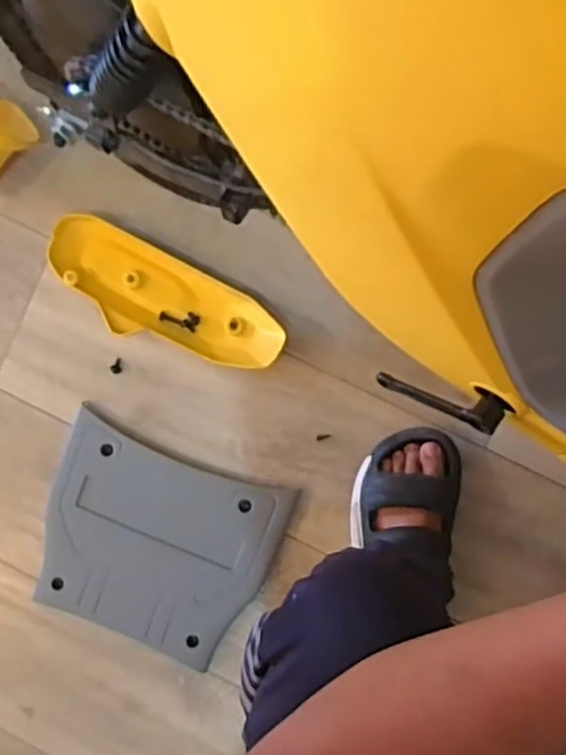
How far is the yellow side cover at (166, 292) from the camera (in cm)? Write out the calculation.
Endpoints: (49, 240), (276, 359)
Physical size: about 30.7 cm
Size in pixels = sqrt((276 - 49)^2 + (359 - 240)^2) = 256 px
Focal length: about 730 px
Depth = focal length * physical size / size in pixels = 730 * 30.7 / 256 = 87.5 cm
